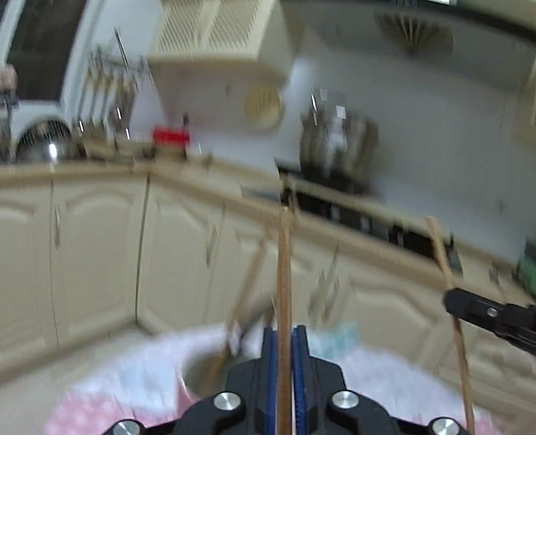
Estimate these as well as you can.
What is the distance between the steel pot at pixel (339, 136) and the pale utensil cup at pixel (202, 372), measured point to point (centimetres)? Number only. 98.3
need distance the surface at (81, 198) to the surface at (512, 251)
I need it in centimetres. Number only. 169.4
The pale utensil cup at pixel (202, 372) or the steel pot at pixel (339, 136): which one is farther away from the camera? steel pot
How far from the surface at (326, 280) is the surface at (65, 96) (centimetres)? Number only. 152.3
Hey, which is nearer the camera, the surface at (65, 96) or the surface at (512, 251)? surface at (512, 251)
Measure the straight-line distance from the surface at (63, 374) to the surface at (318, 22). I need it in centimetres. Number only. 174.8
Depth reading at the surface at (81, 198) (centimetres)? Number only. 100.3
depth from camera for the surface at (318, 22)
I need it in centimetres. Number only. 116.0
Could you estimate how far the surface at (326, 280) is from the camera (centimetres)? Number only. 91.5
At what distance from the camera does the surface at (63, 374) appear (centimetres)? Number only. 98.1
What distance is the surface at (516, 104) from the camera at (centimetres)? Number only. 100.6
